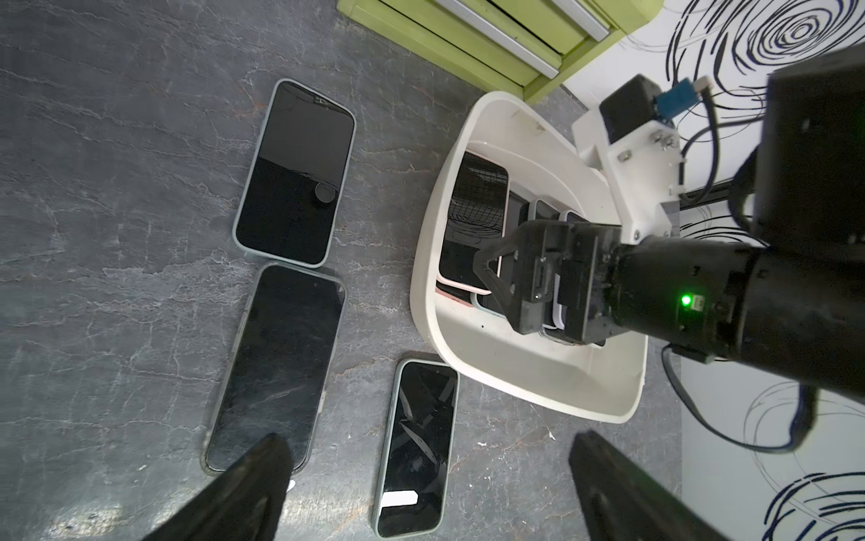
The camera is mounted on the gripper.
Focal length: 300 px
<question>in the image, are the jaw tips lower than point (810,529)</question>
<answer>no</answer>
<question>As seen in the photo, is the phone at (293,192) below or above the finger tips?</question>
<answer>above</answer>
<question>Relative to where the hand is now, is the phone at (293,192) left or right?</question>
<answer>left</answer>
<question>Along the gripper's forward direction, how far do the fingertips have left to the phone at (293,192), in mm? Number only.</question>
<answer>203</answer>
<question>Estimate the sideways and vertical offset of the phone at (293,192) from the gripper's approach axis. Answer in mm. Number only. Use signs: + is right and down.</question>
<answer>(-119, -28)</answer>
